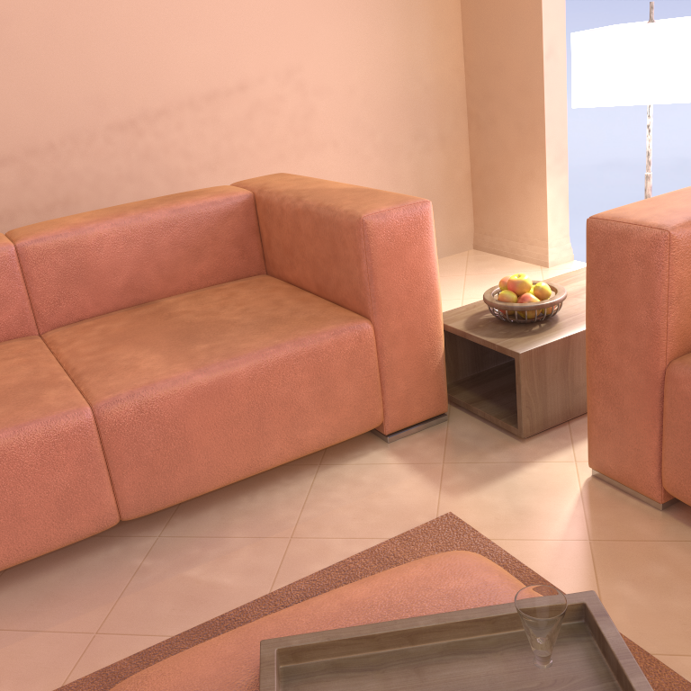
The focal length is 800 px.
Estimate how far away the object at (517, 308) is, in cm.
230.5
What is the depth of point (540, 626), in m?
0.921
